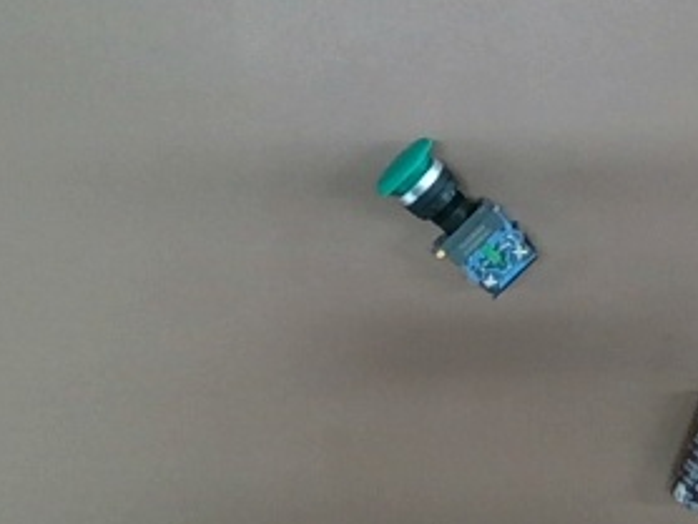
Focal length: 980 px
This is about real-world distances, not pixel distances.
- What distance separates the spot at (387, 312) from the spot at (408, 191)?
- About 79 mm, straight-line.
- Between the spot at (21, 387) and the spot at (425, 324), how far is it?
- approx 229 mm
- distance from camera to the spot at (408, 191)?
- Roughly 484 mm from the viewpoint.
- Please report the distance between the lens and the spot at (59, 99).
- Roughly 527 mm.
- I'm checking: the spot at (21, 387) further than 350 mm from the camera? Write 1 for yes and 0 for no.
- 1
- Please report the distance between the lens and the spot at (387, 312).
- It's 533 mm away.
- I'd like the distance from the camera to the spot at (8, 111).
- Somewhere near 532 mm.
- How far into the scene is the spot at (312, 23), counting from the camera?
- The depth is 500 mm.
